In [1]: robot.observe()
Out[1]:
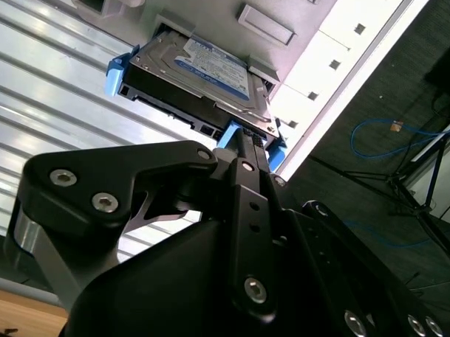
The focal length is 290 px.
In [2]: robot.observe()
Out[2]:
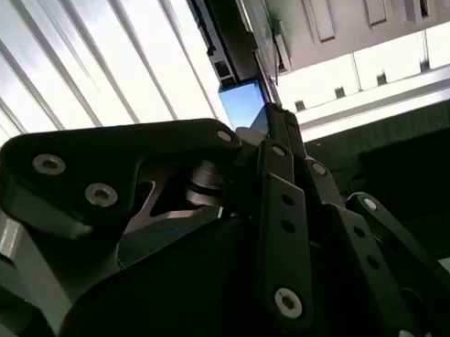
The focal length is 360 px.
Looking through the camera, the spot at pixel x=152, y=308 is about 0.06 m away.
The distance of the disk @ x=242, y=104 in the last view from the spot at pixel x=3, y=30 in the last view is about 0.27 m.
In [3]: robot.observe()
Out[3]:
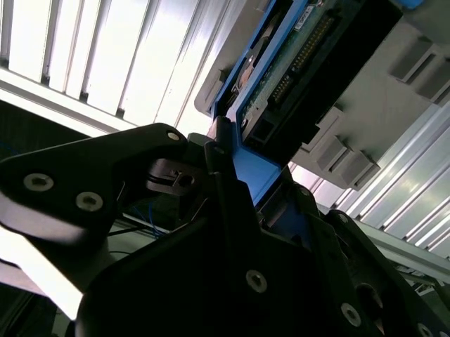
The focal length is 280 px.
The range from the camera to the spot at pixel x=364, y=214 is 0.36 m.
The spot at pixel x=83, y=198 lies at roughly 0.07 m from the camera.
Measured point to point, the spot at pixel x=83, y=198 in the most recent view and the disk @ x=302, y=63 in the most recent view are 0.09 m apart.
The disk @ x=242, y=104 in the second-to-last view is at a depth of 0.18 m.
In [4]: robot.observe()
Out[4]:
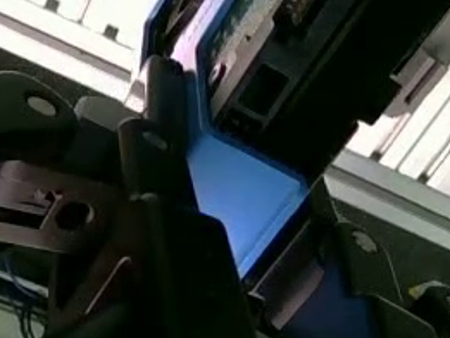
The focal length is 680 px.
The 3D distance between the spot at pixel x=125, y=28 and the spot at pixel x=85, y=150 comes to 0.33 m.
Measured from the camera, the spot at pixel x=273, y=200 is 0.13 m away.
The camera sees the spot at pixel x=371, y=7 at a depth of 0.12 m.
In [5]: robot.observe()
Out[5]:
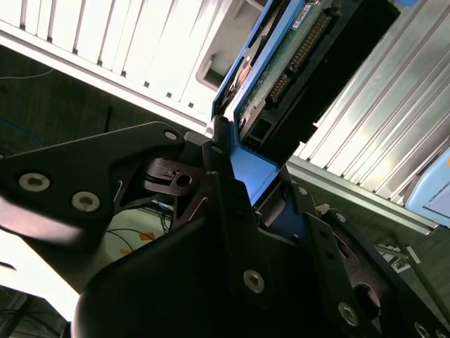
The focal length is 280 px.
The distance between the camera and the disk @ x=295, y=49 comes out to 0.12 m.
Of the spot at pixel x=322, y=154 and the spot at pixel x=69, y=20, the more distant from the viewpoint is the spot at pixel x=322, y=154.
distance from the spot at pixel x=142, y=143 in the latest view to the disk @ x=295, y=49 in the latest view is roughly 0.07 m
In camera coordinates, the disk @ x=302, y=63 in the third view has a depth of 0.11 m.
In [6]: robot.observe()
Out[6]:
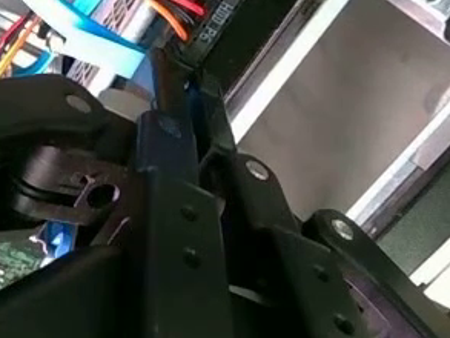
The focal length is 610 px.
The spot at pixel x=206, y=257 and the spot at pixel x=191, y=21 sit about 0.08 m from each other.
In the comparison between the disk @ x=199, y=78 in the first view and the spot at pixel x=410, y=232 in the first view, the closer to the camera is the disk @ x=199, y=78 in the first view.
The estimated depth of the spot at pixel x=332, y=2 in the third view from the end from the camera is 0.12 m.
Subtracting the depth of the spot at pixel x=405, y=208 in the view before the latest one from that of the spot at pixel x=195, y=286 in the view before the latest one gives -0.50 m.
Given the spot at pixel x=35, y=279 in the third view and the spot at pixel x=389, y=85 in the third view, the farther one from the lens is the spot at pixel x=389, y=85 in the third view.
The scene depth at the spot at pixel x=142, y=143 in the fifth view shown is 0.10 m.
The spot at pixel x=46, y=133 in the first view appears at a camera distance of 0.36 m.
